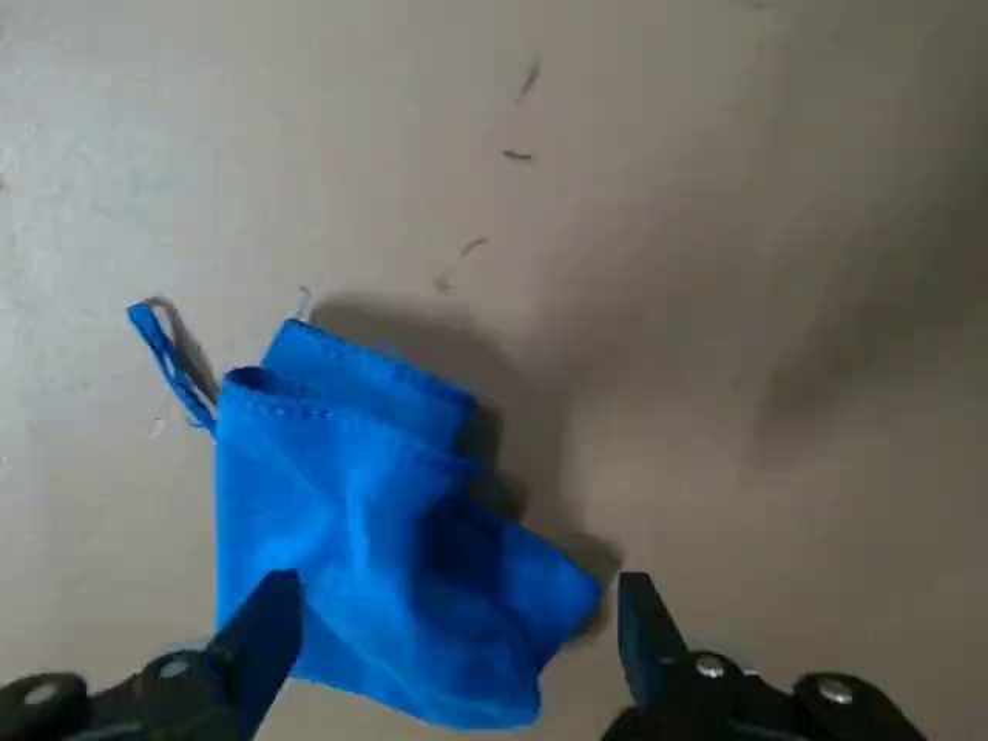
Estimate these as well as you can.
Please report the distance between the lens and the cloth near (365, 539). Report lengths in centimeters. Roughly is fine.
Estimated at 17 centimetres.
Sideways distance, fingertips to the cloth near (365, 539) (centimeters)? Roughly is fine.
Roughly 3 centimetres left for the cloth near (365, 539).
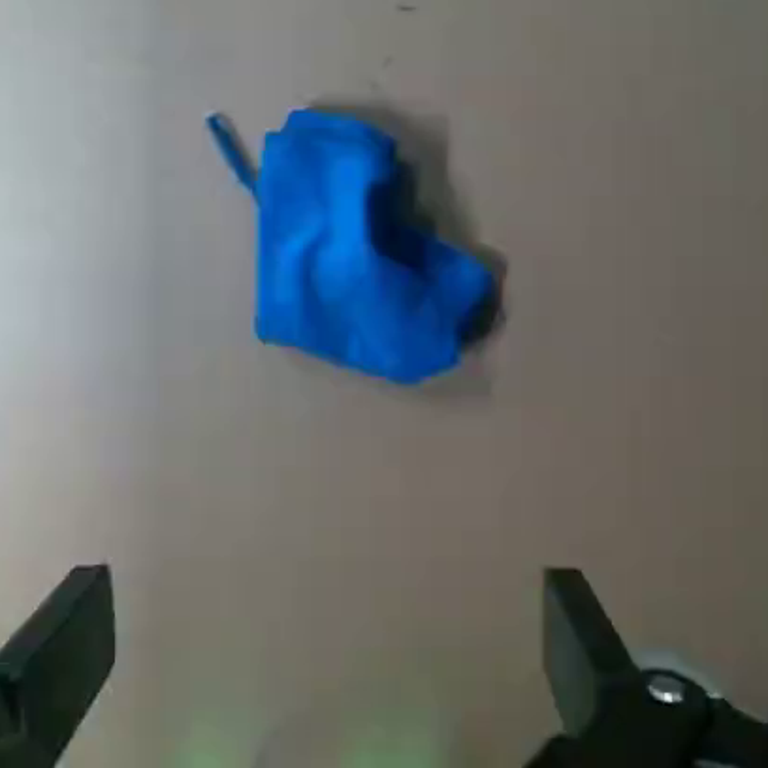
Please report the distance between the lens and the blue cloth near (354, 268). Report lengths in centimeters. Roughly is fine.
Estimated at 38 centimetres.
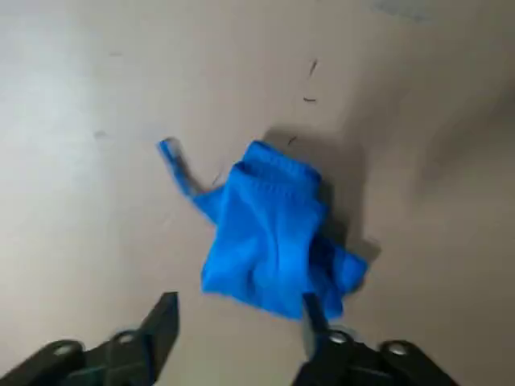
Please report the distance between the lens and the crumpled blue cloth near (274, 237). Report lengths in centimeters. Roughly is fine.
Estimated at 20 centimetres.
